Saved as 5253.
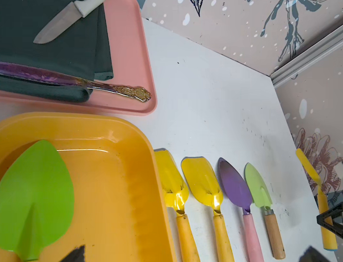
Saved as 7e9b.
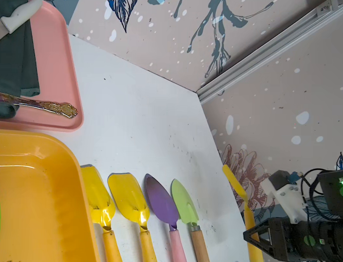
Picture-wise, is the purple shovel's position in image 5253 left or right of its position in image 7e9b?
right
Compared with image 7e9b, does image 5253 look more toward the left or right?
left
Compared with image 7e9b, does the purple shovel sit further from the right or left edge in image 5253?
left
